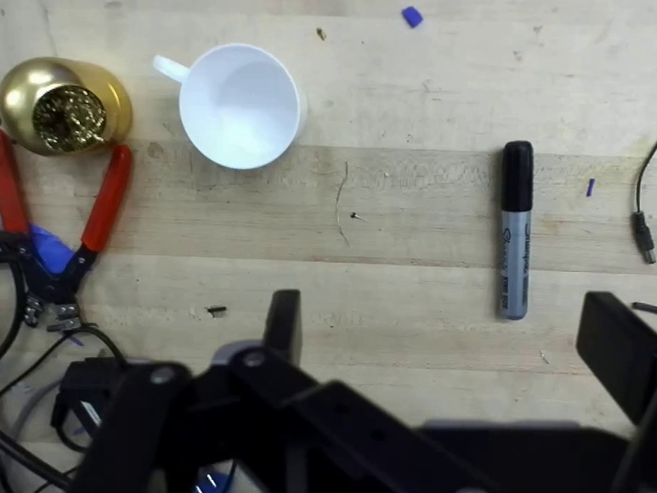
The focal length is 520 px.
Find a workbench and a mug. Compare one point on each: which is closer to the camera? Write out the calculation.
Workbench: at (385, 304), depth ≈ 42.5 cm
Mug: at (240, 106), depth ≈ 31.7 cm
Depths: 31.7 < 42.5
Closer to the camera: mug
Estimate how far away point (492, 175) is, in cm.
39.6
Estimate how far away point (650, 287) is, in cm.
41.8
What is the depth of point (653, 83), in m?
0.377
